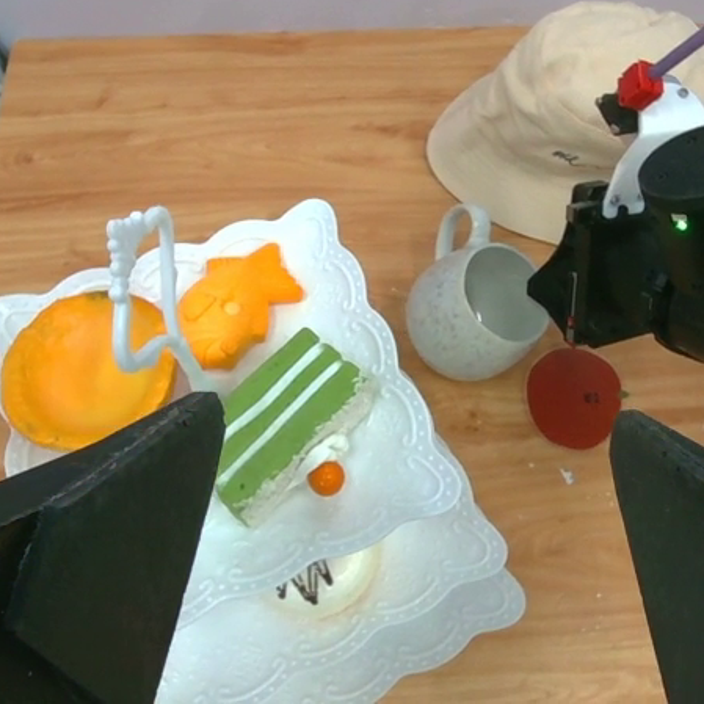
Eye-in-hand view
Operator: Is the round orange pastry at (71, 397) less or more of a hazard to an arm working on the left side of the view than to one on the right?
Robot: more
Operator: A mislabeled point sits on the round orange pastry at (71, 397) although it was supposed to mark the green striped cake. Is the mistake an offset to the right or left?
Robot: left
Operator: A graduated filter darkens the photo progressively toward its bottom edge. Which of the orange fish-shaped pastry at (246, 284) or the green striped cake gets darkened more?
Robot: the green striped cake
